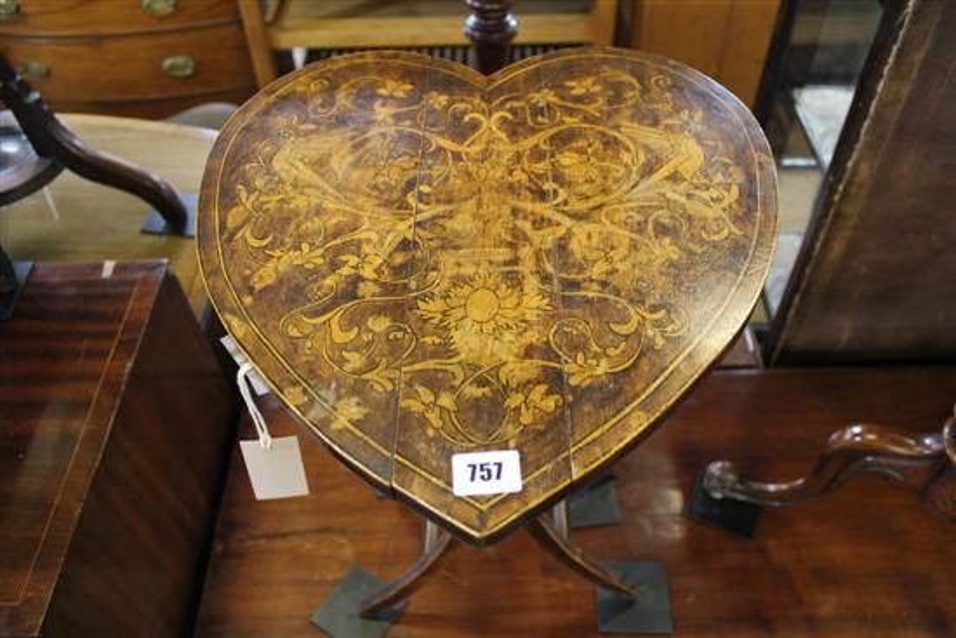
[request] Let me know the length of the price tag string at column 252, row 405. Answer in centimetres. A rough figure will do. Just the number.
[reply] 7
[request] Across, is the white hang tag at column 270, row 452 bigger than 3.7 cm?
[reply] yes
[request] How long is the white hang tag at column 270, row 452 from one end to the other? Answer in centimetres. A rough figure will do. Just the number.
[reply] 11
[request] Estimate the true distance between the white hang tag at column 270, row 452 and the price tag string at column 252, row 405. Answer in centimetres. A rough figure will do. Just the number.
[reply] 4
